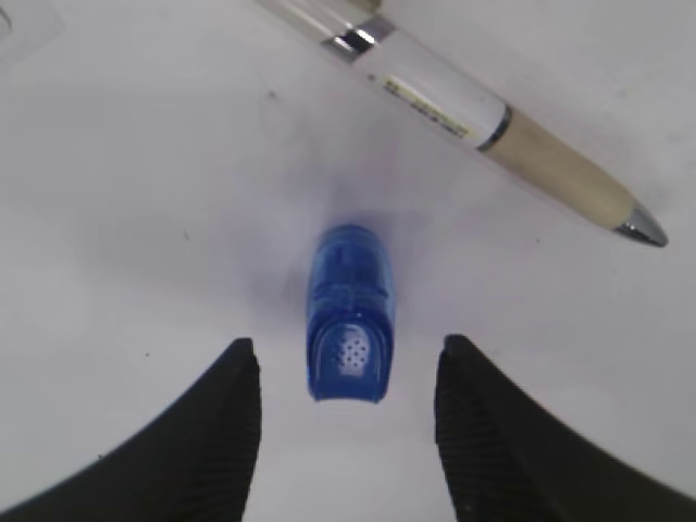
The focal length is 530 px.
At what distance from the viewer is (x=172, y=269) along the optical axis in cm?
14.7

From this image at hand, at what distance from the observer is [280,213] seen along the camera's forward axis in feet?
0.46

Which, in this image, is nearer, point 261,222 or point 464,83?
point 464,83

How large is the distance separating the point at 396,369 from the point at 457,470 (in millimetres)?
61

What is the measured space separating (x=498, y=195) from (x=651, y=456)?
0.11m

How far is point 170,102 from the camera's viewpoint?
0.412ft

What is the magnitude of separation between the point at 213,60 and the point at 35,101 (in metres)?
0.04

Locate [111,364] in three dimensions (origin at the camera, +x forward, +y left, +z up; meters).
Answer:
(0.163, 0.072, -0.038)

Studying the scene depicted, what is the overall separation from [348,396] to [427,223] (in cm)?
4.8

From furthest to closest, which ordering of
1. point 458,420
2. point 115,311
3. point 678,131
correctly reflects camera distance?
point 115,311, point 678,131, point 458,420

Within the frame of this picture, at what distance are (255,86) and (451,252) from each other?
0.07 meters

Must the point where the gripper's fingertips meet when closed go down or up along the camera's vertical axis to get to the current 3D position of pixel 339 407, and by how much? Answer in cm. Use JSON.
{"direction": "down", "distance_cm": 2.8}

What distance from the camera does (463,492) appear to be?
99mm

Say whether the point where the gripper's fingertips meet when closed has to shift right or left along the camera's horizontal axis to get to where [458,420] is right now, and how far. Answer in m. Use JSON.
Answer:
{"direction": "right", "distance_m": 0.021}

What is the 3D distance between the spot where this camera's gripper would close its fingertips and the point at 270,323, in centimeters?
4.1

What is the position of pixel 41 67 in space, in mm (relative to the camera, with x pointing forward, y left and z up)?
(122, 70, 39)

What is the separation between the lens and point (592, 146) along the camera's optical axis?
130mm

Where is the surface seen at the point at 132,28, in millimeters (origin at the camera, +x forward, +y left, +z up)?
(118, 48, 46)

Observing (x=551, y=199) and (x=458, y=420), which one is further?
(x=551, y=199)

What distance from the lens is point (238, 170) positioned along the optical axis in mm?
133

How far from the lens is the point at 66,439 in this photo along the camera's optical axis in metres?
0.18

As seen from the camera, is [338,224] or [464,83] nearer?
[464,83]

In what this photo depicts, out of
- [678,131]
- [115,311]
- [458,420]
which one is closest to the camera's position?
[458,420]

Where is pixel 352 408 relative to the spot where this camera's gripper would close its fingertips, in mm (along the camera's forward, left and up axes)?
(50, -2, -28)

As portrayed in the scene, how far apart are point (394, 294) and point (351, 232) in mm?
23

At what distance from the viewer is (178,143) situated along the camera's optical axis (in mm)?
130

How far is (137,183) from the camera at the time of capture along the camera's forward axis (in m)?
0.14
